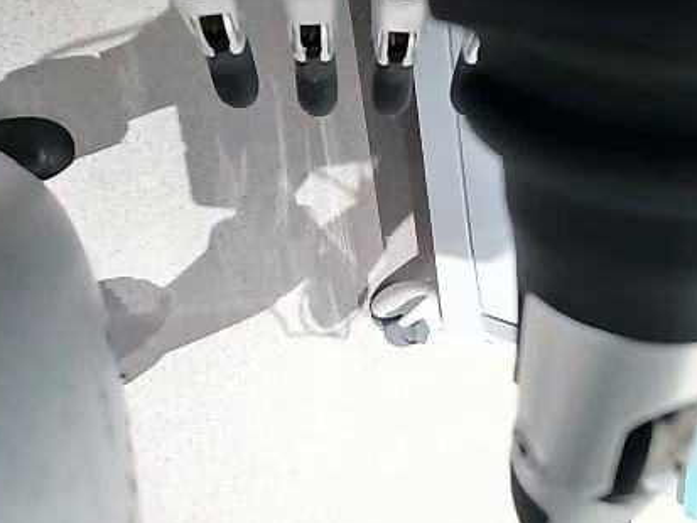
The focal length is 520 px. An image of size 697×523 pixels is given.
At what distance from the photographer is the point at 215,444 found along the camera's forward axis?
71.0 centimetres

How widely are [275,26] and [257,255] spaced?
0.302 meters

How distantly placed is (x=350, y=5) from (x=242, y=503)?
70.8 cm

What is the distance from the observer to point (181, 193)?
0.648 metres

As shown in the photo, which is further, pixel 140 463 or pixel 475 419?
pixel 475 419

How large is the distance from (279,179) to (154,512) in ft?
1.524

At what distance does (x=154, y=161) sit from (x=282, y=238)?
7.53 inches

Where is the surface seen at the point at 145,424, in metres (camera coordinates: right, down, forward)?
(-0.256, 0.205, 0.664)

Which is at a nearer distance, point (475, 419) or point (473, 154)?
point (473, 154)

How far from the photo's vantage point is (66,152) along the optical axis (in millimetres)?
579

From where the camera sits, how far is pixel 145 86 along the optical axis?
614 millimetres

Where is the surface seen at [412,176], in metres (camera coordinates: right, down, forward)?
(0.098, -0.131, 0.788)

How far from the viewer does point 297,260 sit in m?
0.731

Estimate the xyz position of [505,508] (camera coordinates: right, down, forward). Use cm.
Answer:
(29.7, 46.7, 100.0)

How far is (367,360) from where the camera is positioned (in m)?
0.805

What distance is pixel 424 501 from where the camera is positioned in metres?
0.900

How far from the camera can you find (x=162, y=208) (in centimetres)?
64.1

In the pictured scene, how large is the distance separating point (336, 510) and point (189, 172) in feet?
1.819

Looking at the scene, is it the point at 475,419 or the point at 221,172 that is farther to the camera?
the point at 475,419

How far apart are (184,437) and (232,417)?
6.4cm

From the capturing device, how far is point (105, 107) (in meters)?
0.599
